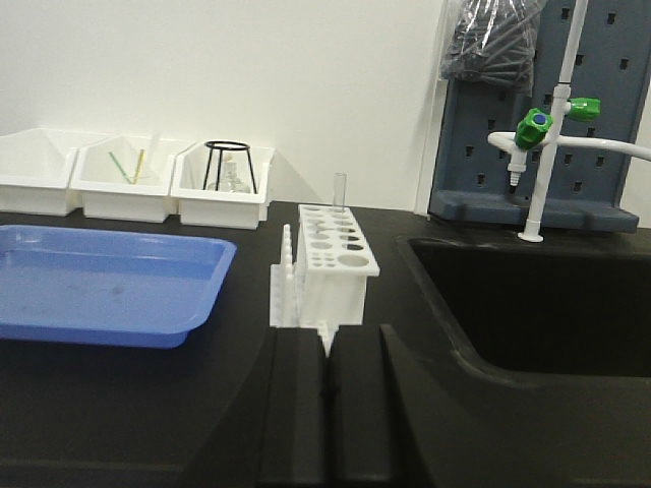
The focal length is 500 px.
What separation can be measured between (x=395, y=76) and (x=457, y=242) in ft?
1.18

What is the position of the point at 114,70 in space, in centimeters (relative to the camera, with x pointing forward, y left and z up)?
(98.6, 40.7, 30.9)

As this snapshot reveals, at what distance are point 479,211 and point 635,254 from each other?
280mm

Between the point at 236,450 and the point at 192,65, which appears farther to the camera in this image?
the point at 192,65

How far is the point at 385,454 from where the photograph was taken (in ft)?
0.27

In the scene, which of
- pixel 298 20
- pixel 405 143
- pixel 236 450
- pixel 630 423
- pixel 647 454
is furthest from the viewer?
pixel 405 143

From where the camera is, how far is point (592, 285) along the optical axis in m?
0.92

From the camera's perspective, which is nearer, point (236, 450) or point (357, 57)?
point (236, 450)

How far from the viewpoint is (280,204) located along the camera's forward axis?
1046 mm

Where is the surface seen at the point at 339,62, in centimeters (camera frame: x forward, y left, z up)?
(100.0, -2.9, 33.1)

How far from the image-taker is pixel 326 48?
0.99 metres

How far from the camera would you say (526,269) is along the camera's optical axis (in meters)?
0.91

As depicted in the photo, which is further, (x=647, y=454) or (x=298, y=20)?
(x=298, y=20)

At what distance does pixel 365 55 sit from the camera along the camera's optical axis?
99.9cm

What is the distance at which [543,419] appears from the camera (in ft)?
1.44

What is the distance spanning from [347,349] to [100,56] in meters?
1.04

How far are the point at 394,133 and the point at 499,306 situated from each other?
0.40 meters

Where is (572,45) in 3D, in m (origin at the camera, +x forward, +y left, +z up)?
(0.853, -0.416, 0.310)

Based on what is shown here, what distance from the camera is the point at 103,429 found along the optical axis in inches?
15.04

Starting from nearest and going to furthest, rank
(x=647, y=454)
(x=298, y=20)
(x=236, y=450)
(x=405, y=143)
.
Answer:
1. (x=236, y=450)
2. (x=647, y=454)
3. (x=298, y=20)
4. (x=405, y=143)

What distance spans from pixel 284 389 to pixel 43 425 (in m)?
0.37

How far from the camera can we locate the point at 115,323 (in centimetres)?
46.8

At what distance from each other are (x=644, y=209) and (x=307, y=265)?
0.98 metres
